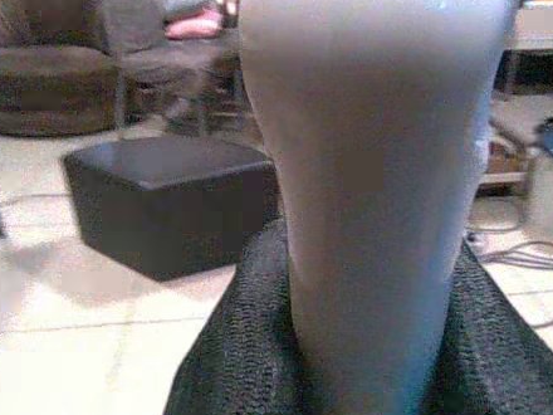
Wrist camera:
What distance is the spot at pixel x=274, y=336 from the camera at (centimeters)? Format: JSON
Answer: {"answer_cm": 6}
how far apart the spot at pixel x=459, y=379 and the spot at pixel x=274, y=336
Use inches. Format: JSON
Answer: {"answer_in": 1}
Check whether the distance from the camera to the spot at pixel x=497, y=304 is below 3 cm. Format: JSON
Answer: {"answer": false}
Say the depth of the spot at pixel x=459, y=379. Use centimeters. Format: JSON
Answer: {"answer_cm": 6}
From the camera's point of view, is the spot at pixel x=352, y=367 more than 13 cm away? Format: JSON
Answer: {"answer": false}
